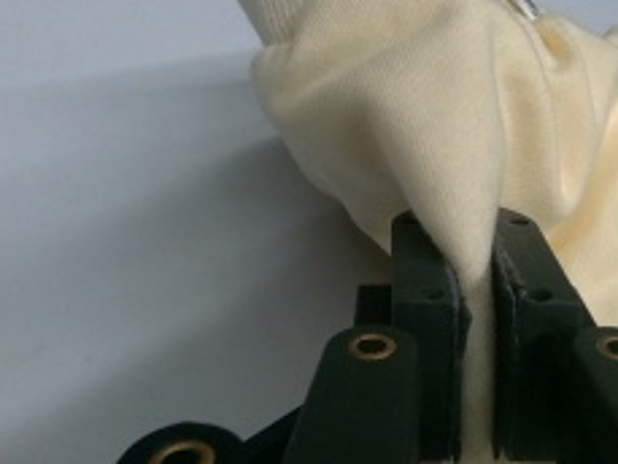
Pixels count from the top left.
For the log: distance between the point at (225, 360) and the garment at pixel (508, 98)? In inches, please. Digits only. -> 3.1
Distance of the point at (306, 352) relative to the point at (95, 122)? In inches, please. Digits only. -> 3.1
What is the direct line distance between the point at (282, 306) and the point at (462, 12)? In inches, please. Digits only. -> 3.1
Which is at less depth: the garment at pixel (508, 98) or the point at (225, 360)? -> garment at pixel (508, 98)
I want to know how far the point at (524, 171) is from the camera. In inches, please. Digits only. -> 4.2
